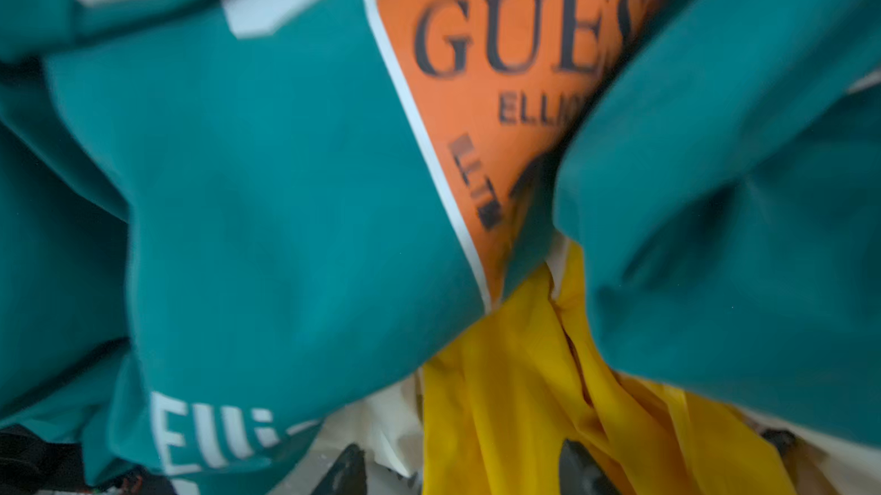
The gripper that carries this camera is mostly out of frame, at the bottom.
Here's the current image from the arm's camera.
The lateral offset of the teal jacket located at (284, 127) from the gripper fingertips is 4.5 centimeters to the left.
Relative to where the jaws point in the wrist view, the teal jacket located at (284, 127) is 7.2 centimeters up.
In the pointing direction, the distance still to close between the jaws and the teal jacket located at (284, 127) is 3.1 centimeters.
